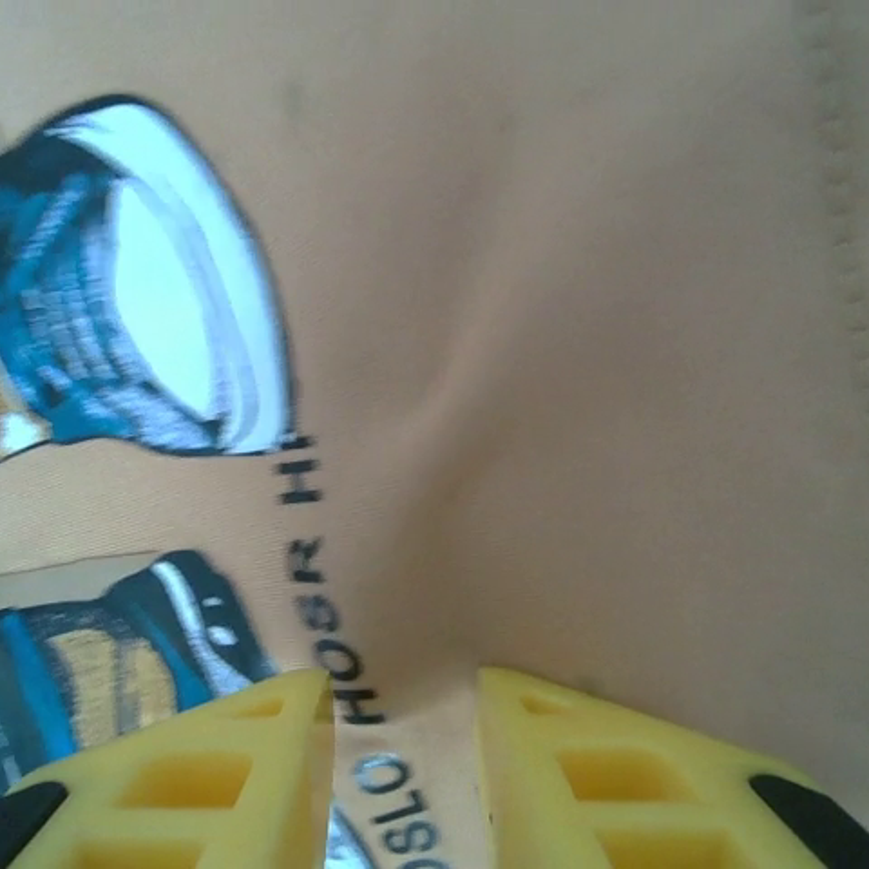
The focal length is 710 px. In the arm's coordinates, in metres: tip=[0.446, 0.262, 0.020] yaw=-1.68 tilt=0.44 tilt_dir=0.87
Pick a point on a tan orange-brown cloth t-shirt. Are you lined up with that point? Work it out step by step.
Tan orange-brown cloth t-shirt: at (525, 335)
Spot straight below the gripper: (401, 704)
Gap right in the picture ~ 0.015 m
Gap up in the picture ~ 0.048 m
Picture right, in the arm's axes = (cos(yaw), sin(yaw)) = (cos(-1.68), sin(-1.68)) = (-0.109, -0.994)
Picture up, in the arm's axes = (-sin(yaw), cos(yaw)) = (0.994, -0.109)
Move = gap right * picture right + gap up * picture up = 0.015 * (-0.109, -0.994) + 0.048 * (0.994, -0.109) = (0.046, -0.020) m
New position = tip + move = (0.446, 0.262) + (0.046, -0.020) = (0.492, 0.242) m
Distance to move = sqrt(0.046**2 + (-0.020)**2) = 0.050 m
Lined up (within 0.02 m)? 0.050 >= 0.02, so no
